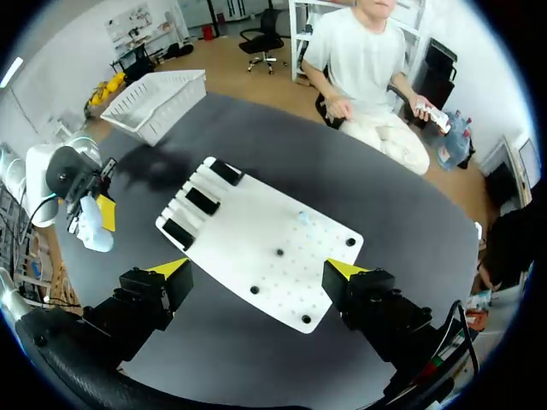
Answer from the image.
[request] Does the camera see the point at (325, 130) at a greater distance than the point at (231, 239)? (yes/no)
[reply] yes
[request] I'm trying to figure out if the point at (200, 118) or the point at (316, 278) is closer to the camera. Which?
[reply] the point at (316, 278)
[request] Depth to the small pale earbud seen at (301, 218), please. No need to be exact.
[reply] about 23cm
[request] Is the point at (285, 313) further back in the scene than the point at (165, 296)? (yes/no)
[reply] yes
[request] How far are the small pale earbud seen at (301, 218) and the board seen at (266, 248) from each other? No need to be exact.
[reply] about 6cm
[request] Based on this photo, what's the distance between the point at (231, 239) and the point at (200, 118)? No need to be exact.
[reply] about 31cm
